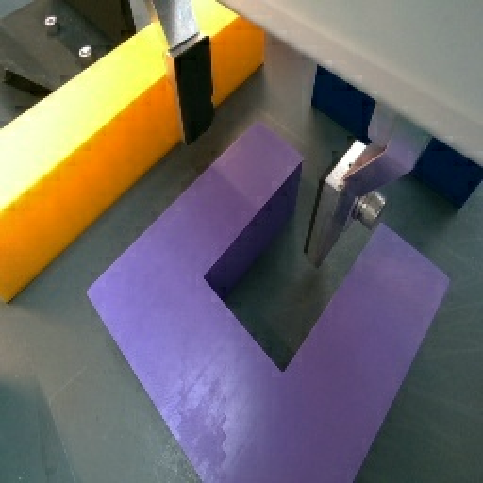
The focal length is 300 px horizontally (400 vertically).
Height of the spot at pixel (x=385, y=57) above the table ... 9.6 centimetres
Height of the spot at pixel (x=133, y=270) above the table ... 3.0 centimetres
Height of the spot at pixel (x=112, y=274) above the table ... 3.0 centimetres
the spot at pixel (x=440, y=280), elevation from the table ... 3.0 centimetres
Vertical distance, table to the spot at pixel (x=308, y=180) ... 0.0 centimetres
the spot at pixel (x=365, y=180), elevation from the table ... 5.2 centimetres
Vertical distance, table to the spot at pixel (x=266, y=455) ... 3.0 centimetres
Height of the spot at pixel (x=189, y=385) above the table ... 3.0 centimetres
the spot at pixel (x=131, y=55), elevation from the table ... 3.7 centimetres
